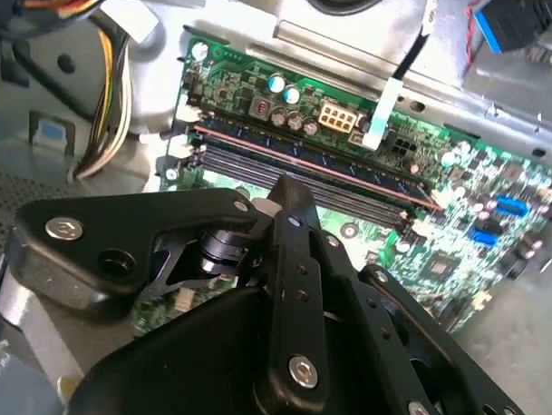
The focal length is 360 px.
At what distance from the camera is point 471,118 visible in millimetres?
211

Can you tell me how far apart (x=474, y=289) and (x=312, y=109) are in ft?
0.580

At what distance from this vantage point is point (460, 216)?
0.228m

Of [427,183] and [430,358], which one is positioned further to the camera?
[427,183]

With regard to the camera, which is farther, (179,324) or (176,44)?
(176,44)

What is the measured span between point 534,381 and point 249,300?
0.729 ft

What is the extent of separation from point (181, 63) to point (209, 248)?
5.25 inches

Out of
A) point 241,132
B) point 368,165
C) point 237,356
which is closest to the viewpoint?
point 237,356

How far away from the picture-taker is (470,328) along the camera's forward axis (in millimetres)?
268

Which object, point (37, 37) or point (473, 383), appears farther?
point (37, 37)

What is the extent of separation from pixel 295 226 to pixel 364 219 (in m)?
0.117

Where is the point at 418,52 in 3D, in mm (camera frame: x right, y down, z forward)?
(74, -80, 184)

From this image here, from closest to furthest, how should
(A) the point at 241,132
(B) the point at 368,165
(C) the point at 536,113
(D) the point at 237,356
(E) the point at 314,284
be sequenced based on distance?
(D) the point at 237,356 → (E) the point at 314,284 → (C) the point at 536,113 → (A) the point at 241,132 → (B) the point at 368,165

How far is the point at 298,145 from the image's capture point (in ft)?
0.634

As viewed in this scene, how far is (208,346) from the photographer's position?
0.221 ft

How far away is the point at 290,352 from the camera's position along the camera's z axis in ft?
0.213

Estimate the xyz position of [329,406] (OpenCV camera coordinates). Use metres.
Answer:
(0.010, 0.037, 0.066)

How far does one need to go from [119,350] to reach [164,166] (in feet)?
0.551

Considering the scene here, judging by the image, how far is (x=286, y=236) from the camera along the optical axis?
10.8 centimetres

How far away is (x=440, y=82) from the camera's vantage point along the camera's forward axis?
204 mm

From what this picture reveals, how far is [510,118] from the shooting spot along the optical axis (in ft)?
0.697

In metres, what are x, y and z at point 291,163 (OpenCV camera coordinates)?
(0.009, -0.025, 0.203)
